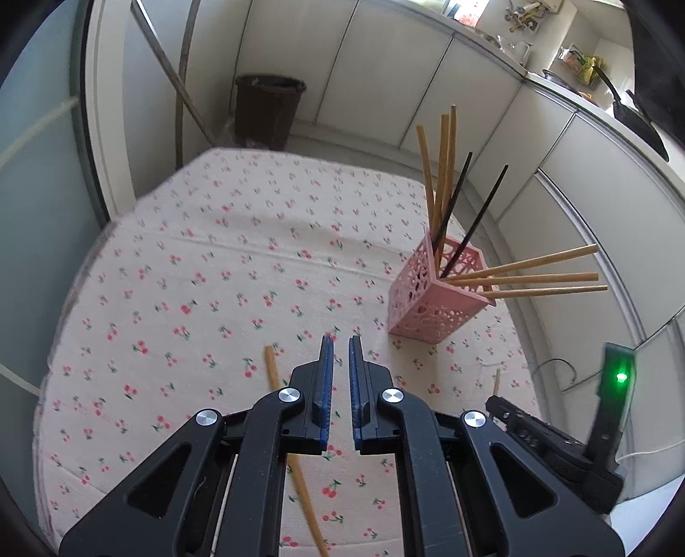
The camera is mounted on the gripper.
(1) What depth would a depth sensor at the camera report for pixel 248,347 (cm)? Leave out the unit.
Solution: 23.1
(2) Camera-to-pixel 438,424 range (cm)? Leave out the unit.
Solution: 6.9
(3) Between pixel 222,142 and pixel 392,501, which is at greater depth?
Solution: pixel 222,142
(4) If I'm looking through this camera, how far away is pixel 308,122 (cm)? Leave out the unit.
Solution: 100.6
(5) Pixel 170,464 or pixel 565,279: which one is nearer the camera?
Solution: pixel 170,464
